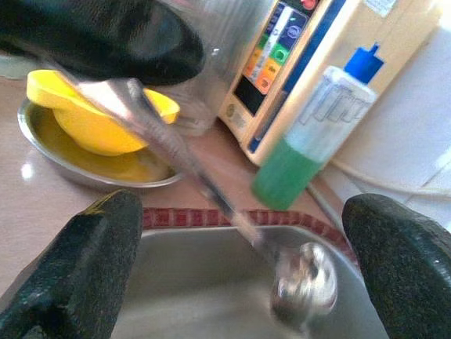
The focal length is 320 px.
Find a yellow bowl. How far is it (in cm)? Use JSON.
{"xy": [91, 129], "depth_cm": 27.5}
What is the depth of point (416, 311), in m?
0.066
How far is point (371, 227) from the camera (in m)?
0.084
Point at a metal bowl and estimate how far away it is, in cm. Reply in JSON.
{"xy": [138, 170], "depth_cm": 32.3}
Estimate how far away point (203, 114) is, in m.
0.431
